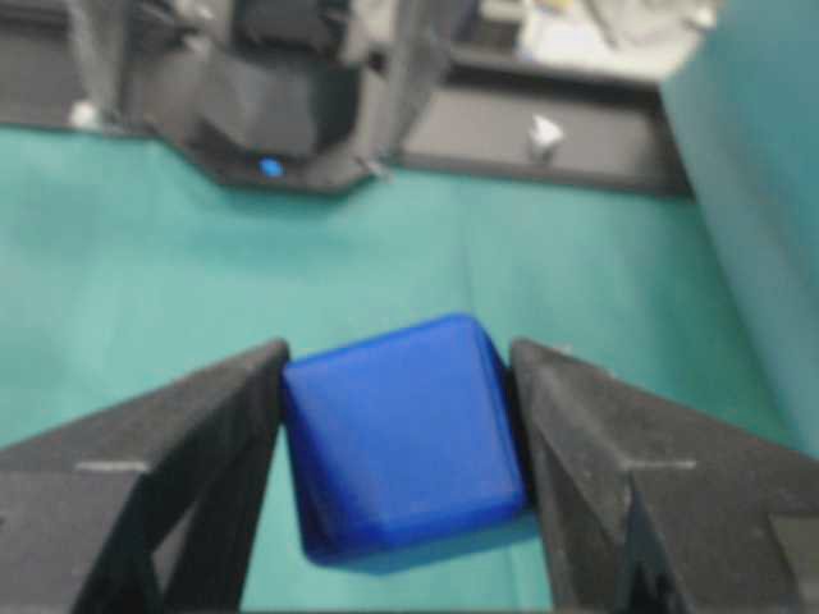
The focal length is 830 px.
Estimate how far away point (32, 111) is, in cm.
55.3
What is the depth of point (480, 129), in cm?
63.1
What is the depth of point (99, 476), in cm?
8.5
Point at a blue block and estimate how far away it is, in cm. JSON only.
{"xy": [403, 438], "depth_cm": 13.5}
